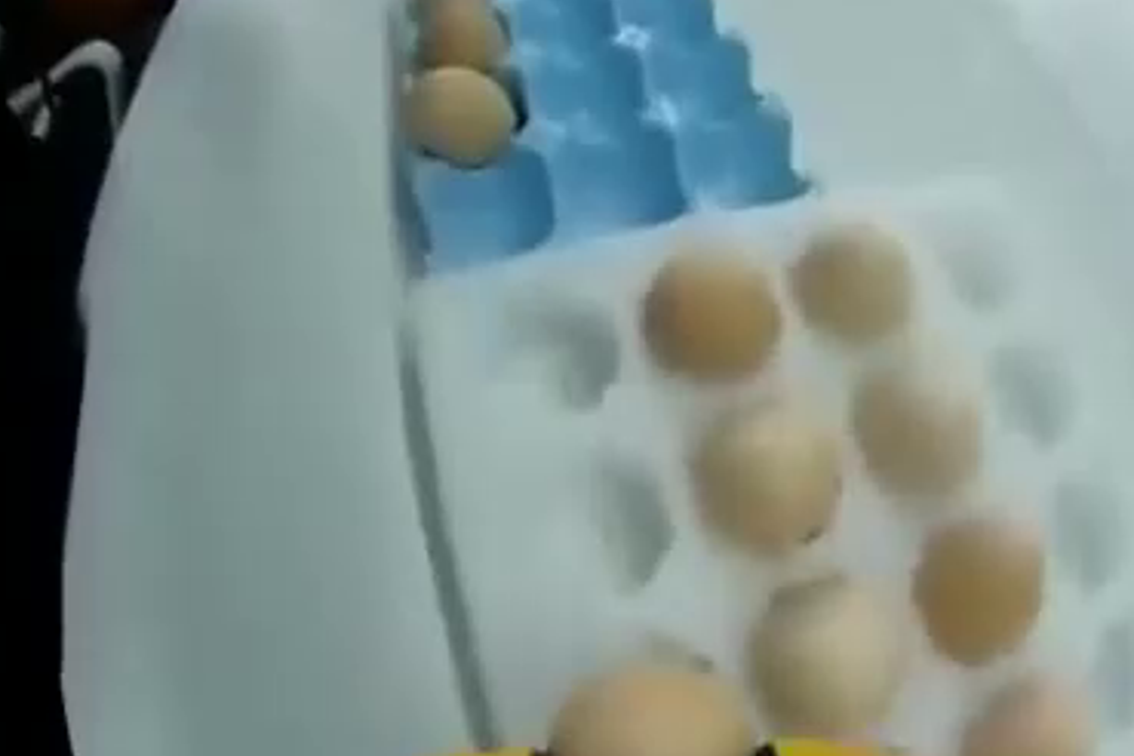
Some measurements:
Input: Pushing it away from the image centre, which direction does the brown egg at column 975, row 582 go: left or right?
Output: right
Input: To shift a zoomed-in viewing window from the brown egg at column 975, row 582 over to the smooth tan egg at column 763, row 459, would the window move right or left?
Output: left
